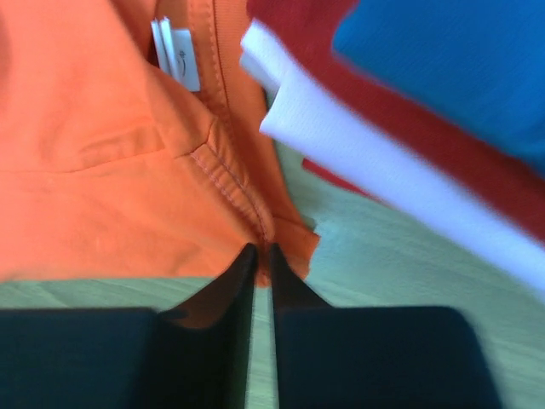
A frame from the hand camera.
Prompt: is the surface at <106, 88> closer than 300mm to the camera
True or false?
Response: True.

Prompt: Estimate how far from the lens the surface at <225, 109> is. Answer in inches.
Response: The camera is 6.1in from the surface at <225, 109>.

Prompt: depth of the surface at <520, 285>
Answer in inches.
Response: It's about 7.4in away.

